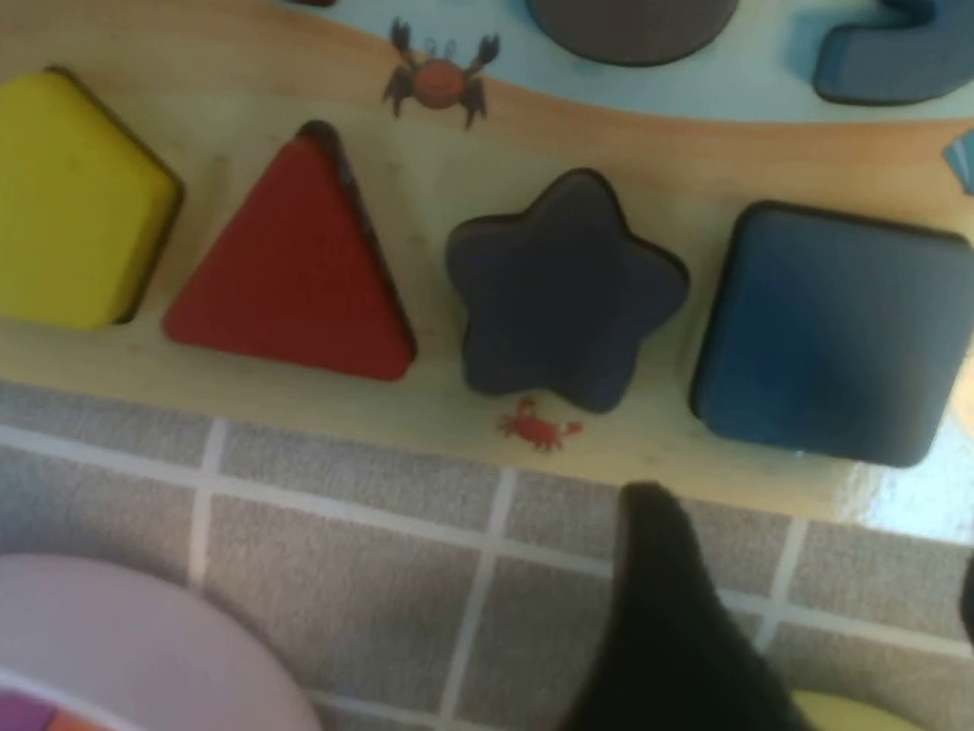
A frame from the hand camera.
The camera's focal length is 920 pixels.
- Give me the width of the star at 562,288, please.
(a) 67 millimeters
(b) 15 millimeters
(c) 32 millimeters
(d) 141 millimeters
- c
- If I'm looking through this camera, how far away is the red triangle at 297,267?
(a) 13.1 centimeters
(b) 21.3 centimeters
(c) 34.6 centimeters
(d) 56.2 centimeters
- a
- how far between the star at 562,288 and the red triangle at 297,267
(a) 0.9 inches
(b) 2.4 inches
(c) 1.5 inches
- c
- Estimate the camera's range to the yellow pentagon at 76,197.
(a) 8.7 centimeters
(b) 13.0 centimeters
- b
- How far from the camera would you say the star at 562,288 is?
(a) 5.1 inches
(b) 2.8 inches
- a
